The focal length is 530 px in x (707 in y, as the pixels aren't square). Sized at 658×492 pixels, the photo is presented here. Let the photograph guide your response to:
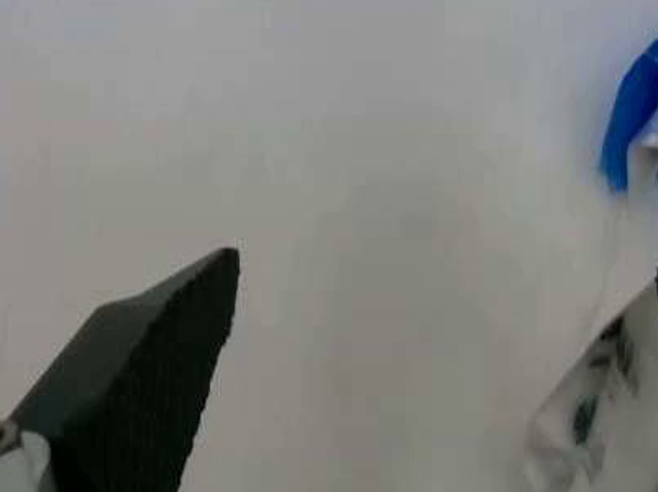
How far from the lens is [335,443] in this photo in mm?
537

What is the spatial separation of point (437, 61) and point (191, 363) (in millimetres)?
362

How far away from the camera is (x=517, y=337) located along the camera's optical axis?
1.577ft

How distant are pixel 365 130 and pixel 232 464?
293mm

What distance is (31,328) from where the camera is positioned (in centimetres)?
54.6

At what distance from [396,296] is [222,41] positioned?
0.715 feet

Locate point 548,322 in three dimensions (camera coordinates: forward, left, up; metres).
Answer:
(0.472, -0.205, -0.053)

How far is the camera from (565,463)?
468 mm

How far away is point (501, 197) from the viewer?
449 millimetres

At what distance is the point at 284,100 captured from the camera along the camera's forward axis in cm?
45.4

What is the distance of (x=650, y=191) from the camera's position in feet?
1.31

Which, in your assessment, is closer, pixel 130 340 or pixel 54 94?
pixel 130 340

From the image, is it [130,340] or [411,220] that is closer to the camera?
[130,340]

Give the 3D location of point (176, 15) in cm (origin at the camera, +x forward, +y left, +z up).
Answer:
(44.9, 11.8, 13.7)

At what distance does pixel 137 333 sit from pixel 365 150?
37.2 cm

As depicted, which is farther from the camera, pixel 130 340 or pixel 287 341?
pixel 287 341

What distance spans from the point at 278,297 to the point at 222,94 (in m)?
0.14

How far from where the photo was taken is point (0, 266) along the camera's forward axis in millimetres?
532

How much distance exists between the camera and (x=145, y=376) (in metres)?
0.09

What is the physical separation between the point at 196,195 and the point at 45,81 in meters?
0.14

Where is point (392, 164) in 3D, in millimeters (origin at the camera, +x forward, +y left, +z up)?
(455, -56, 51)
